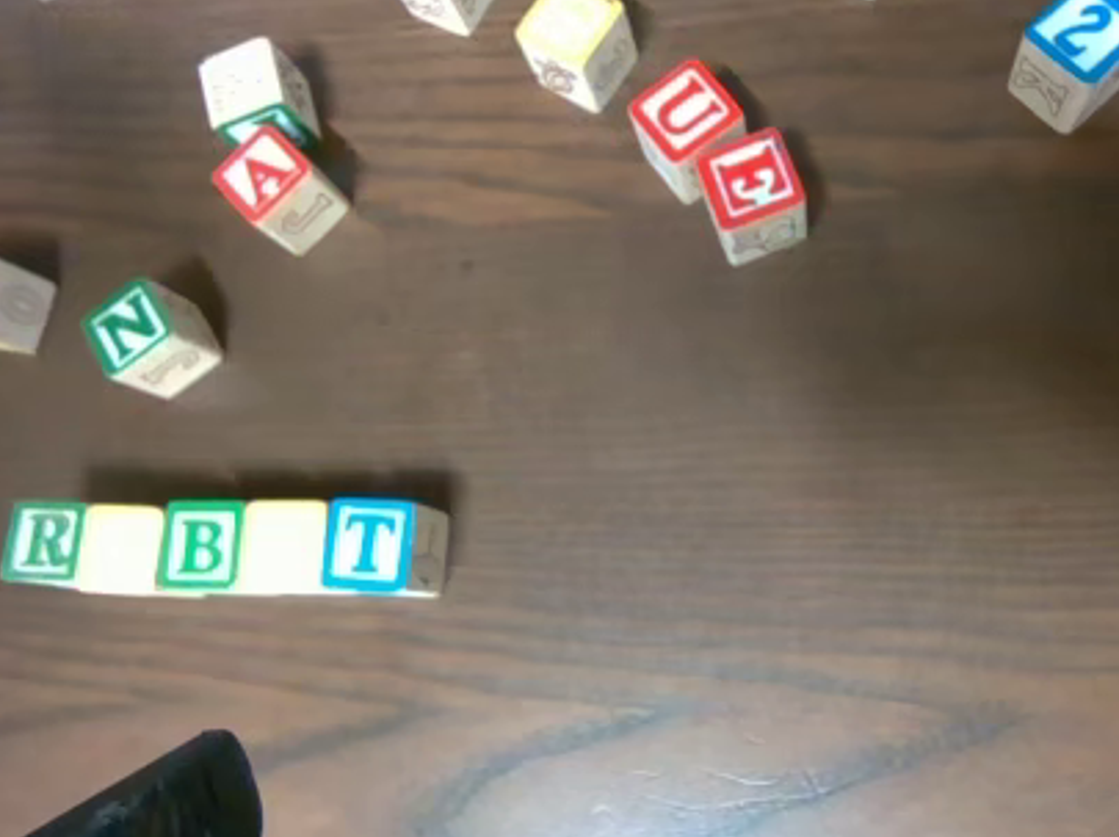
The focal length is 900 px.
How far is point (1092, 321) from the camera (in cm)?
30.2
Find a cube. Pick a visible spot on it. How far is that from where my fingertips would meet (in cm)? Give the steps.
Where the fingertips would meet: pixel (688, 796), depth ≈ 9.5 cm
Cube: pixel (689, 120), depth ≈ 30.3 cm
Forward = object depth - fingertip depth = 30.3 - 9.5 = 20.8 cm
Right of the fingertips ≈ 0.0 cm
Down from the fingertips ≈ -15.2 cm
Total distance = √(forward² + right² + down²) = √(20.8² + 0.0² + (-15.2)²) = 25.8 cm
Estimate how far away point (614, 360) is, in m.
0.324
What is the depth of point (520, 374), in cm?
32.8
